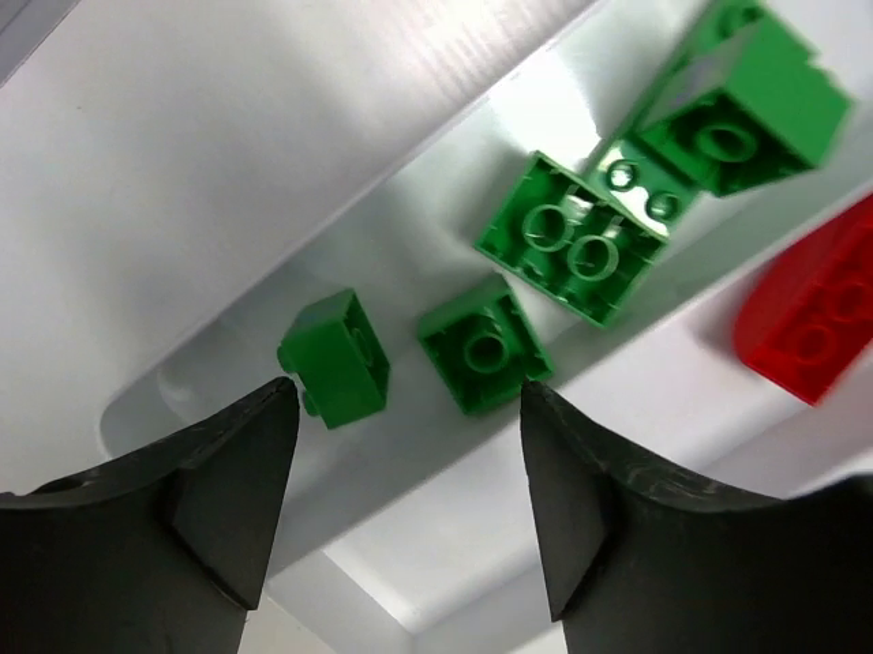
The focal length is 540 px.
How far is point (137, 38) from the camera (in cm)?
15.2
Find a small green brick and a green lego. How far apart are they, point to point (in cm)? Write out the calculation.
Small green brick: pixel (568, 241), depth ≈ 15.5 cm
Green lego: pixel (480, 341), depth ≈ 16.7 cm
Difference in the image plane ≈ 3.8 cm
Depth difference = 16.7 - 15.5 = 1.2 cm
Total distance = √(difference in the image plane² + depth difference²) = √(3.8² + 1.2²) = 4.0 cm
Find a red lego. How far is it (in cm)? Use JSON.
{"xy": [805, 323], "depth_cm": 16.3}
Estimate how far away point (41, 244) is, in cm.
17.2
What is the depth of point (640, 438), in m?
0.200
